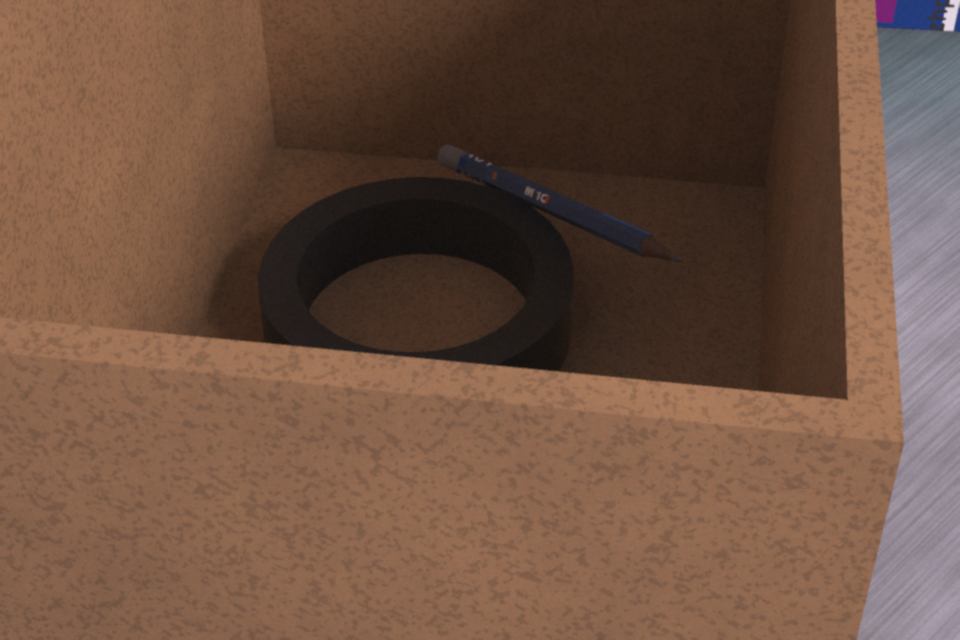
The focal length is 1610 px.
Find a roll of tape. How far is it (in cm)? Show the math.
Position in the image: (423, 229)
Edges: (265, 252), (572, 281)
Apparent span = √((572 − 265)² + (281 − 252)²) = 308 px
Real span ≈ 10.0 cm
Depth = focal length × real span ÷ apparent span = 1610 × 10.0 ÷ 308 = 52.3 cm
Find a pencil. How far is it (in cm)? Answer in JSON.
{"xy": [555, 204], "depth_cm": 52.8}
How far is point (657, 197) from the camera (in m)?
0.581
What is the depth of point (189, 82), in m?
0.494
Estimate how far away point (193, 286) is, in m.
0.518
